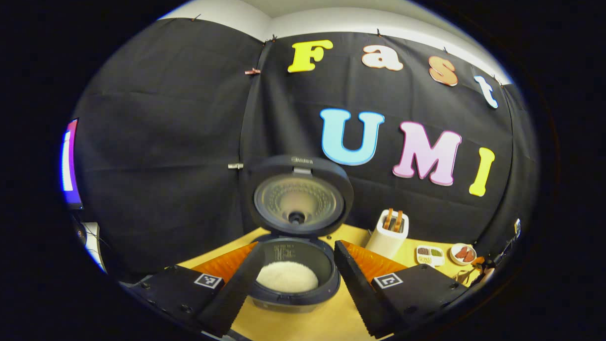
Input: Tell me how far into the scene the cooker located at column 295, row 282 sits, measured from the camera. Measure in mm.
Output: The cooker located at column 295, row 282 sits about 324 mm away.
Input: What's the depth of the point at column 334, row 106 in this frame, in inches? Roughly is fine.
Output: Depth: 31 in.
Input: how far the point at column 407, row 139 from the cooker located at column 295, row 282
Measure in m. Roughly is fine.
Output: Approximately 0.80 m.
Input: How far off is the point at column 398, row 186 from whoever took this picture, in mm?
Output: Roughly 666 mm from the viewpoint.
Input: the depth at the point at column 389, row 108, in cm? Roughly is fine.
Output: The camera is 66 cm from the point at column 389, row 108.
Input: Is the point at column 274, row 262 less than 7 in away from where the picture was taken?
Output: No.
